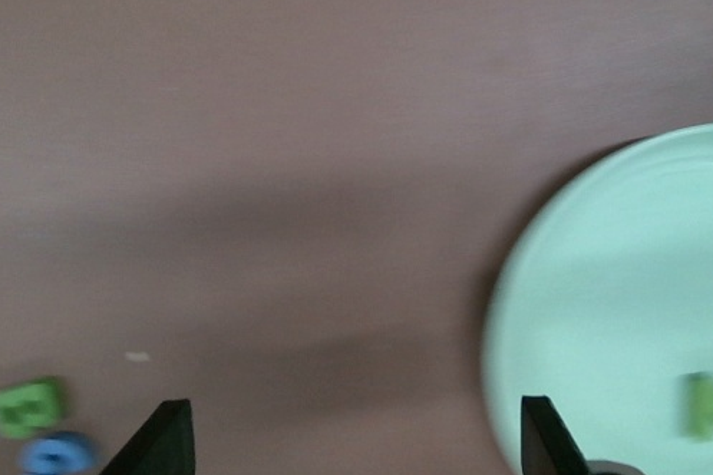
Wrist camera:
Operator: my fingertips and the plate @ 621,287, less than 36 cm apart?
1) Yes
2) No
Robot: 1)
